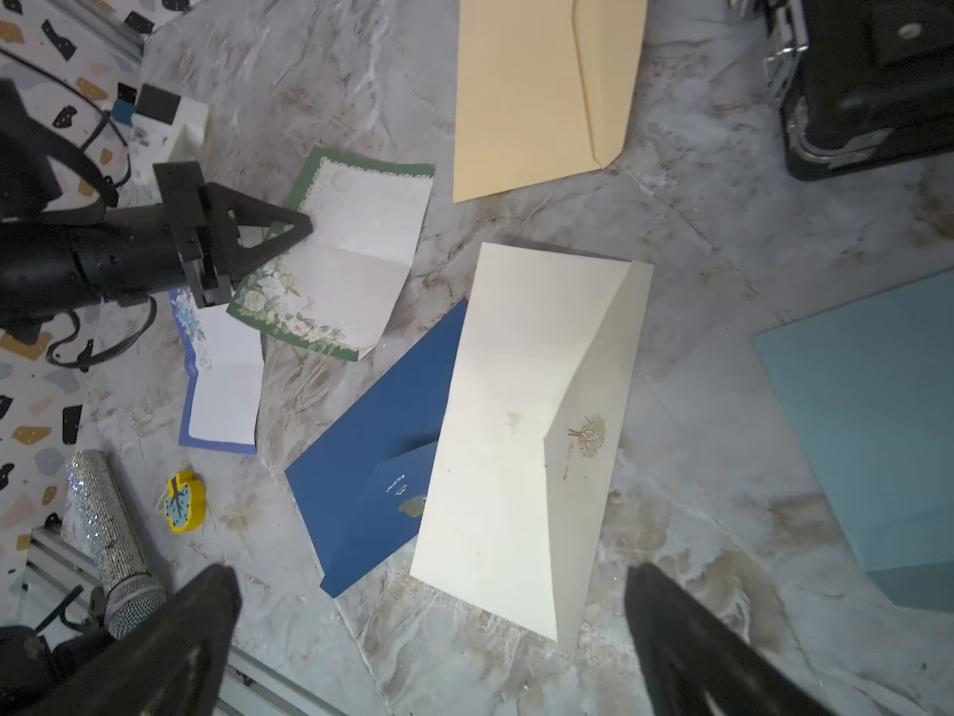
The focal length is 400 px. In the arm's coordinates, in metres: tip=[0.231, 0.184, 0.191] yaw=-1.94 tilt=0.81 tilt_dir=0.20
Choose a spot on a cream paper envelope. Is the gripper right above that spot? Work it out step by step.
Cream paper envelope: pixel (556, 311)
Spot straight below the gripper: (569, 502)
Error right in the picture ≈ -0.006 m
Error up in the picture ≈ 0.110 m
Picture right, in the arm's axes = (cos(yaw), sin(yaw)) = (cos(-1.94), sin(-1.94)) = (-0.361, -0.933)
Picture up, in the arm's axes = (-sin(yaw), cos(yaw)) = (0.933, -0.361)
Move = error right × picture right + error up × picture up = -0.006 × (-0.361, -0.933) + 0.110 × (0.933, -0.361) = (0.105, -0.034) m
New position = tip + move = (0.231, 0.184) + (0.105, -0.034) = (0.336, 0.150) m
Length of the move = √(0.105² + (-0.034)²) = 0.110 m
Lined up (within 0.02 m)? 0.110 ≥ 0.02, so no
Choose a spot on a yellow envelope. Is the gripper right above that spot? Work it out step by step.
Yellow envelope: pixel (547, 55)
Spot straight below the gripper: (569, 502)
Error right in the picture ≈ -0.003 m
Error up in the picture ≈ 0.290 m
Picture right, in the arm's axes = (cos(yaw), sin(yaw)) = (cos(-1.94), sin(-1.94)) = (-0.361, -0.933)
Picture up, in the arm's axes = (-sin(yaw), cos(yaw)) = (0.933, -0.361)
Move = error right × picture right + error up × picture up = -0.003 × (-0.361, -0.933) + 0.290 × (0.933, -0.361) = (0.272, -0.102) m
New position = tip + move = (0.231, 0.184) + (0.272, -0.102) = (0.503, 0.082) m
Length of the move = √(0.272² + (-0.102)²) = 0.290 m
Lined up (within 0.02 m)? 0.290 ≥ 0.02, so no
